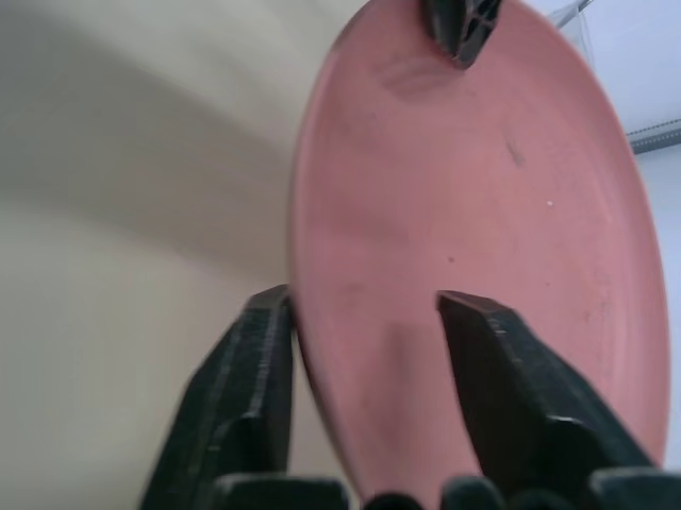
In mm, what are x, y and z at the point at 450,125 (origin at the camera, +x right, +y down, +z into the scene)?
(43, -47, 151)

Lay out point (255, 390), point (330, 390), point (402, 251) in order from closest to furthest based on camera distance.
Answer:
1. point (255, 390)
2. point (330, 390)
3. point (402, 251)

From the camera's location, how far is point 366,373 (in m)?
0.10

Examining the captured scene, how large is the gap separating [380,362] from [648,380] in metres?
0.16

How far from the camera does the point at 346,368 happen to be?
0.321ft

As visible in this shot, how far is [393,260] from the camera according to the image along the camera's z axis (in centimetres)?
12.3

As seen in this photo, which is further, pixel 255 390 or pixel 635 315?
pixel 635 315

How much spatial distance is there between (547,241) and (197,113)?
0.570 ft

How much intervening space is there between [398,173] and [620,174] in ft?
0.45

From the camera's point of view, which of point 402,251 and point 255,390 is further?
point 402,251

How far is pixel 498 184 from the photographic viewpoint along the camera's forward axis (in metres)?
0.16

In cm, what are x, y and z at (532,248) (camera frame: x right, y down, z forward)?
(8.2, -0.3, 17.0)

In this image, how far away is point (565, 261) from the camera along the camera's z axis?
18.1 centimetres

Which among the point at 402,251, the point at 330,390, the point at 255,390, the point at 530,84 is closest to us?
the point at 255,390

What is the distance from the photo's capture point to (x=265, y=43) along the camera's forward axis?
26.1 cm

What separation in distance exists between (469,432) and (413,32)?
12.2 cm

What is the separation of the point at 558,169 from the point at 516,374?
0.484 ft

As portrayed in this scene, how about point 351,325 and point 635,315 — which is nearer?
point 351,325

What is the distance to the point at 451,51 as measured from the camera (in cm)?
14.5

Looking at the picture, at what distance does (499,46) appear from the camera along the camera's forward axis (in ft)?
0.53

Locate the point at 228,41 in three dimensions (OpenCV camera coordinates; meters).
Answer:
(-0.059, -0.120, 0.235)

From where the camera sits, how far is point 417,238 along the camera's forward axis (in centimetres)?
13.4

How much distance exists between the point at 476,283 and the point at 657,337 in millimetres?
122
